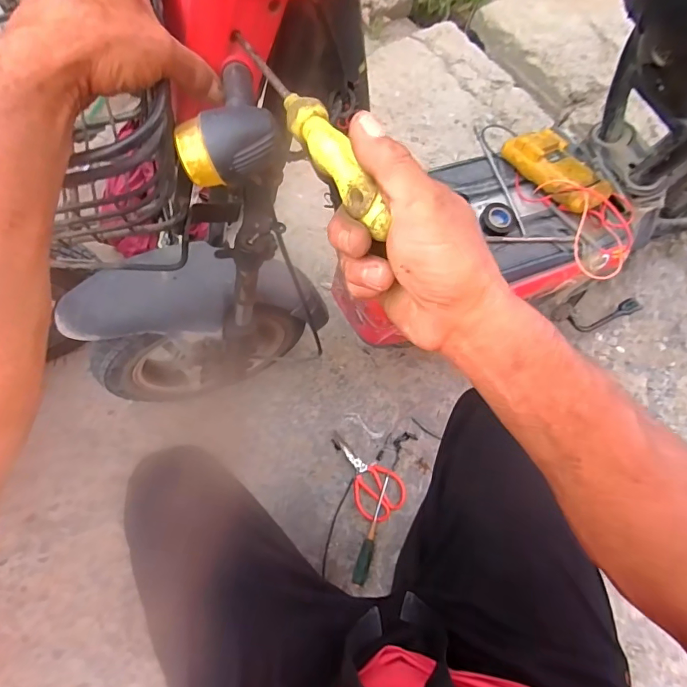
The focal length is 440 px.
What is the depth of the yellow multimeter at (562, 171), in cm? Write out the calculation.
Edges: (519, 134), (593, 208)
Actual size ≈ 18.2 cm
Size in pixels = sqrt((593 - 519)^2 + (208 - 134)^2) = 105 px
Distance = focal length * actual size / size in pixels = 440 * 18.2 / 105 = 76.3 cm
